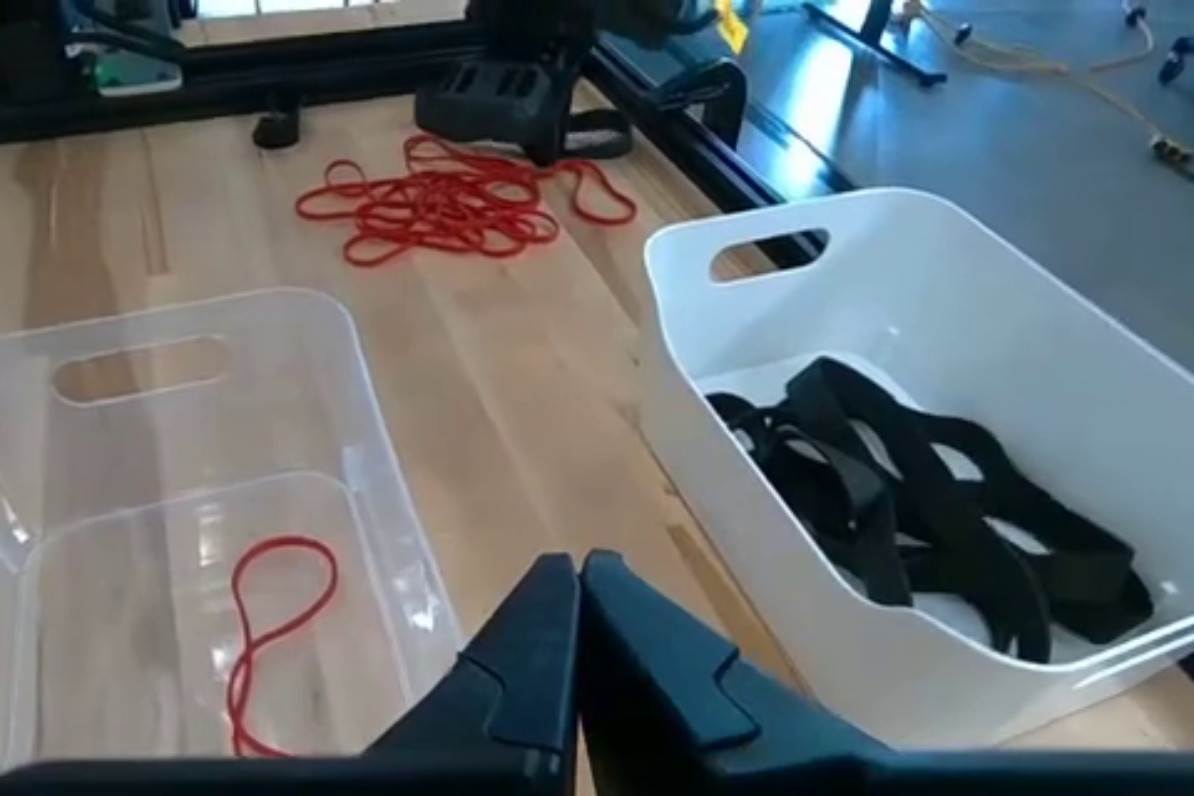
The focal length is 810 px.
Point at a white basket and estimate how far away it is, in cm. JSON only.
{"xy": [921, 299], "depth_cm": 34.3}
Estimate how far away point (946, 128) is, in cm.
259.0
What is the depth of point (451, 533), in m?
0.305
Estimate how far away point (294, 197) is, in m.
0.467
